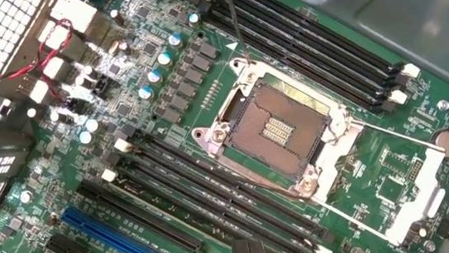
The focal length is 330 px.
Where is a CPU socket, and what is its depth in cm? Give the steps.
Location: (278, 126)
Endpoints: (223, 102), (336, 162)
Span in pixels = sqrt((336 - 223)**2 + (162 - 102)**2) = 128 px
True span ~ 8.7 cm
Depth = focal length * true span / span in pixels = 330 * 8.7 / 128 = 22.4 cm
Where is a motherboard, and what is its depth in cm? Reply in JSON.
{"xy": [390, 182], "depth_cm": 23.3}
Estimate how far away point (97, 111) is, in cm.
22.7
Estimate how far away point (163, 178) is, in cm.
22.2
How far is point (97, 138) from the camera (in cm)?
22.6
